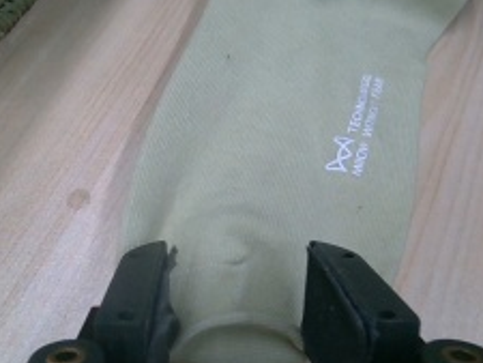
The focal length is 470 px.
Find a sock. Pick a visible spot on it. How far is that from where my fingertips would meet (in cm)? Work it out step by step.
Where the fingertips would meet: at (236, 278), depth ~ 11.2 cm
Sock: at (277, 162), depth ~ 12.1 cm
Ahead = object depth - fingertip depth = 12.1 - 11.2 = 0.9 cm
Right of the fingertips ~ 1.2 cm
Down from the fingertips ~ -3.0 cm
Distance = sqrt(ahead**2 + right**2 + down**2) = sqrt(0.9**2 + 1.2**2 + (-3.0)**2) = 3.4 cm
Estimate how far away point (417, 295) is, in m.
0.118
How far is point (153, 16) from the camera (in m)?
0.157
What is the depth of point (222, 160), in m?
0.119
